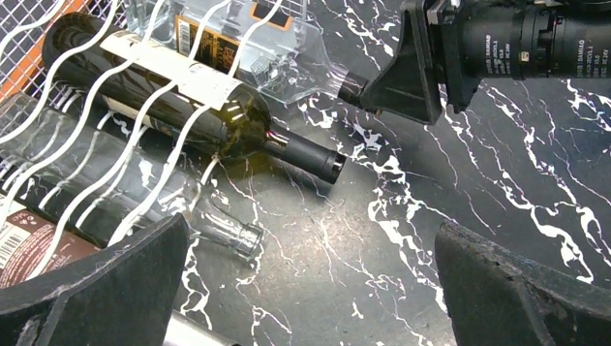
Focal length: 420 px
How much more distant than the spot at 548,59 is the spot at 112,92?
4.4 inches.
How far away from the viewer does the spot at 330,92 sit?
17.4 inches.
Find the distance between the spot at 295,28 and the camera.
16.1 inches.
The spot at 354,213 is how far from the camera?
16.4 inches.
